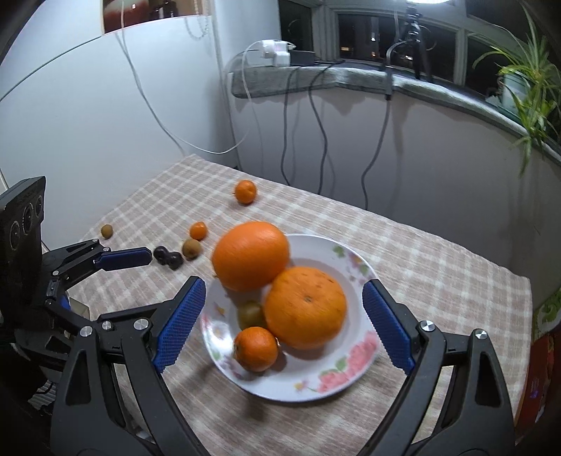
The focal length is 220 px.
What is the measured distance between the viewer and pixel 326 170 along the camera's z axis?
20.96 inches

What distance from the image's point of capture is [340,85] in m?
0.35

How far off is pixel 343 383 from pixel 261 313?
9.6cm

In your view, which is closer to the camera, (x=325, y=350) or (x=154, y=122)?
(x=325, y=350)

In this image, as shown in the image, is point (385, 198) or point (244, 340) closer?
point (244, 340)

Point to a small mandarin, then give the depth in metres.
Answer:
[256, 349], 0.142 metres

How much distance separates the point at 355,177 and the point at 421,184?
0.16 m

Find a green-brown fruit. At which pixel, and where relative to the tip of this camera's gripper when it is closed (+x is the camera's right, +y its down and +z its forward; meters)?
(251, 314), offset (-0.029, 0.048, 0.052)

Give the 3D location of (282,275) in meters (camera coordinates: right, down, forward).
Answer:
(0.000, 0.047, 0.185)

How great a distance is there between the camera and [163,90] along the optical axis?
39.0 centimetres

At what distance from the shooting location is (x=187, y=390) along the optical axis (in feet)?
0.49

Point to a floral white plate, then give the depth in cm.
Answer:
(337,382), 13.2 cm

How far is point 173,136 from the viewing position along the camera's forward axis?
474mm

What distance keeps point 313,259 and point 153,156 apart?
45.9 cm

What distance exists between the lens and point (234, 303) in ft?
0.69

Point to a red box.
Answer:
(540, 379)

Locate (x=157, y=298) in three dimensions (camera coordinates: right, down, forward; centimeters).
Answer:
(-15.9, 9.9, 22.9)

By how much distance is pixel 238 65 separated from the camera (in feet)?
1.70

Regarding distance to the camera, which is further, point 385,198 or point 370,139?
point 385,198

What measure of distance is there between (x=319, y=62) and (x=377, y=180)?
0.33 metres

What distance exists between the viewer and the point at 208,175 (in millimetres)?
434
